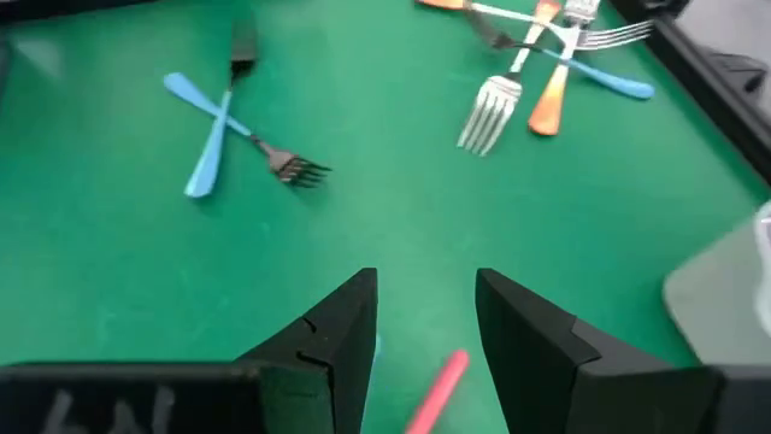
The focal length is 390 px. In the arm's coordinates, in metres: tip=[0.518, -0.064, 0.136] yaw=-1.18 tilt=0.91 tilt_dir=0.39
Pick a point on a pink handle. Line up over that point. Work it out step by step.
Pink handle: at (453, 369)
Spot straight below the gripper: (408, 372)
Offset right in the picture ≈ 0.024 m
Offset up in the picture ≈ 0.000 m
Picture right, in the arm's axes = (cos(yaw), sin(yaw)) = (cos(-1.18), sin(-1.18)) = (0.381, -0.925)
Picture up, in the arm's axes = (-sin(yaw), cos(yaw)) = (0.925, 0.381)
Move = offset right * picture right + offset up * picture up = 0.024 * (0.381, -0.925) + 0.000 * (0.925, 0.381) = (0.009, -0.022) m
New position = tip + move = (0.518, -0.064) + (0.009, -0.022) = (0.527, -0.086) m
Length of the move = sqrt(0.009^2 + (-0.022)^2) = 0.024 m
Lined up before the move (within 0.02 m)? 0.024 >= 0.02, so no
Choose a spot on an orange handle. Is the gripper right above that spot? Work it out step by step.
Orange handle: at (547, 113)
Spot straight below the gripper: (408, 372)
Offset right in the picture ≈ 0.112 m
Offset up in the picture ≈ 0.191 m
Picture right, in the arm's axes = (cos(yaw), sin(yaw)) = (cos(-1.18), sin(-1.18)) = (0.381, -0.925)
Picture up, in the arm's axes = (-sin(yaw), cos(yaw)) = (0.925, 0.381)
Move = offset right * picture right + offset up * picture up = 0.112 * (0.381, -0.925) + 0.191 * (0.925, 0.381) = (0.219, -0.031) m
New position = tip + move = (0.518, -0.064) + (0.219, -0.031) = (0.737, -0.095) m
Length of the move = sqrt(0.219^2 + (-0.031)^2) = 0.221 m
Lined up (within 0.02 m)? 0.221 >= 0.02, so no
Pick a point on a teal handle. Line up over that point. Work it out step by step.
Teal handle: at (635, 89)
Spot straight below the gripper: (408, 372)
Offset right in the picture ≈ 0.194 m
Offset up in the picture ≈ 0.222 m
Picture right, in the arm's axes = (cos(yaw), sin(yaw)) = (cos(-1.18), sin(-1.18)) = (0.381, -0.925)
Picture up, in the arm's axes = (-sin(yaw), cos(yaw)) = (0.925, 0.381)
Move = offset right * picture right + offset up * picture up = 0.194 * (0.381, -0.925) + 0.222 * (0.925, 0.381) = (0.279, -0.095) m
New position = tip + move = (0.518, -0.064) + (0.279, -0.095) = (0.797, -0.159) m
Length of the move = sqrt(0.279^2 + (-0.095)^2) = 0.295 m
Lined up before the move (within 0.02 m)? 0.295 >= 0.02, so no
